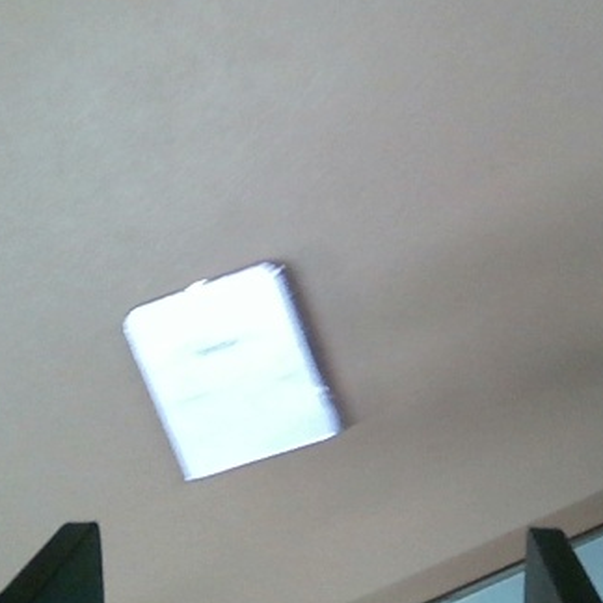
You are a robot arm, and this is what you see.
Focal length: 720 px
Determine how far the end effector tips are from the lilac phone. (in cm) 17.9 cm
